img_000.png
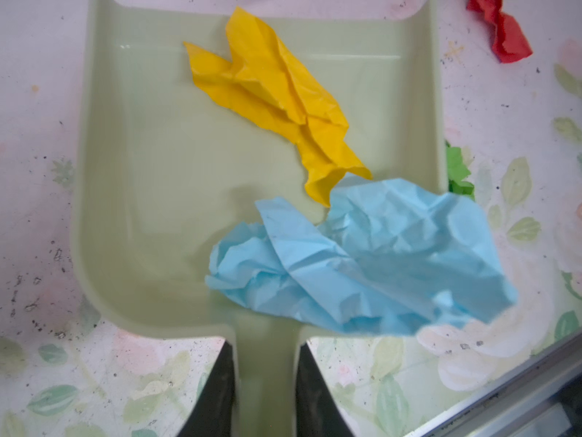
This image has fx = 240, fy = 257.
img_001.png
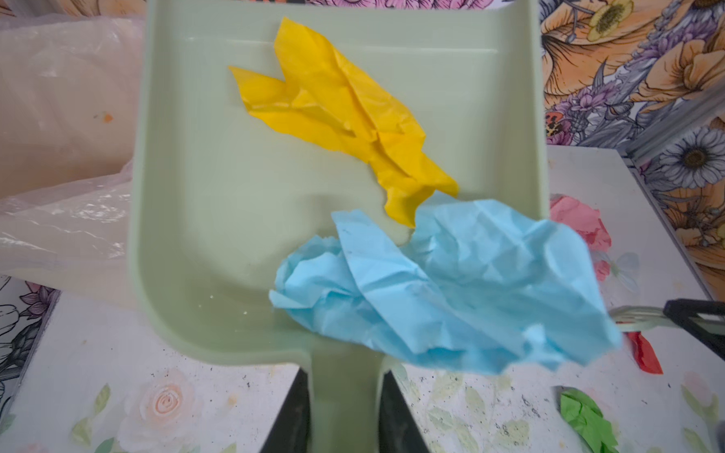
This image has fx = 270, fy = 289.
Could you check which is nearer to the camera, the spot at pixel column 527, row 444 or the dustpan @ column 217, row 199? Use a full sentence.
Of the spot at pixel column 527, row 444 and the dustpan @ column 217, row 199, the camera is closer to the dustpan @ column 217, row 199.

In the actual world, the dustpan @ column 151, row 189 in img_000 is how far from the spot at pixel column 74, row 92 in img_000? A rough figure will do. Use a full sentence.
The spot at pixel column 74, row 92 in img_000 lies at a distance from the dustpan @ column 151, row 189 in img_000 of about 20 cm.

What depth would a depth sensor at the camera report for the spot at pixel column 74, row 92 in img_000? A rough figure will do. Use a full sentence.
The spot at pixel column 74, row 92 in img_000 sits 20 cm from the camera.

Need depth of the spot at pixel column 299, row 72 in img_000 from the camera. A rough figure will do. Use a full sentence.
Relative to the camera, the spot at pixel column 299, row 72 in img_000 sits at a depth of 11 cm.

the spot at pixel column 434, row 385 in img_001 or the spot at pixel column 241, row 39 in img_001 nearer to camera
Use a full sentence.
Between the spot at pixel column 434, row 385 in img_001 and the spot at pixel column 241, row 39 in img_001, the one that comes first in depth is the spot at pixel column 241, row 39 in img_001.

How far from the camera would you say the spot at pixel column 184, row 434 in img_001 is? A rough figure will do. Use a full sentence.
The spot at pixel column 184, row 434 in img_001 is at a depth of 33 cm.

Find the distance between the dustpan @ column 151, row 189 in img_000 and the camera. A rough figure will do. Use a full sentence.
The depth of the dustpan @ column 151, row 189 in img_000 is 10 cm.

